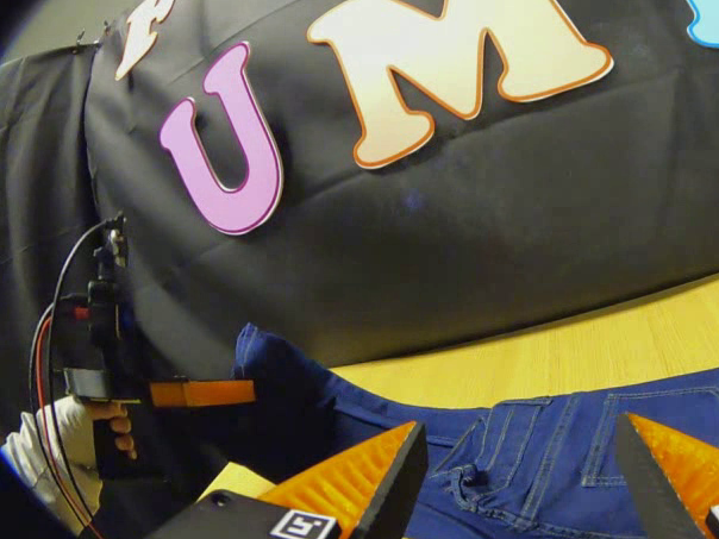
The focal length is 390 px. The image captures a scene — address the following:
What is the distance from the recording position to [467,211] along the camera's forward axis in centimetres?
48.6

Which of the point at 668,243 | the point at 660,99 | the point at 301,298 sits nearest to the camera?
the point at 660,99

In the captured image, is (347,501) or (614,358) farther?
(614,358)

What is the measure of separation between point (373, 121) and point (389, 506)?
49.1 centimetres

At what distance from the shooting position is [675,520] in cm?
4.9

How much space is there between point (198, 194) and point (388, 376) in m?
0.511

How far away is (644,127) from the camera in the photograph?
33.1 cm

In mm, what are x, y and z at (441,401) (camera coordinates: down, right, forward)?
(213, 103, 506)

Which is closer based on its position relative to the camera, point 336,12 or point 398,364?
point 336,12

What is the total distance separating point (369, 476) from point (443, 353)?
21.05 inches

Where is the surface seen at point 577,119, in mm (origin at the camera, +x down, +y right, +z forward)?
(-209, 244, 367)

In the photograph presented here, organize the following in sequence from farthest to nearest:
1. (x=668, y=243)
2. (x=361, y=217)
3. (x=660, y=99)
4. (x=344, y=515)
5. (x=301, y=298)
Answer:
(x=301, y=298) → (x=361, y=217) → (x=668, y=243) → (x=660, y=99) → (x=344, y=515)

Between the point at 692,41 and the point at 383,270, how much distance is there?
578mm

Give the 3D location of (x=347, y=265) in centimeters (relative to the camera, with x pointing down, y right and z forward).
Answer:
(-0.6, -2.1, 61.7)

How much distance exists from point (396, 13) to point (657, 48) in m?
0.344

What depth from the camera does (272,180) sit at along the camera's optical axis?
593 millimetres

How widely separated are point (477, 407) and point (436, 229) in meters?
0.280

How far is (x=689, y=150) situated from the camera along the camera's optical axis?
1.030 ft

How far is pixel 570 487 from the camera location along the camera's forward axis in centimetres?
22.5

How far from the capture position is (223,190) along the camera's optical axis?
0.647 metres

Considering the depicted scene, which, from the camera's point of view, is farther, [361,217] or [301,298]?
[301,298]

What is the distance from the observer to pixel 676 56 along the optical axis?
0.883ft

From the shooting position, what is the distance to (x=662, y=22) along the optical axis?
10.17 inches
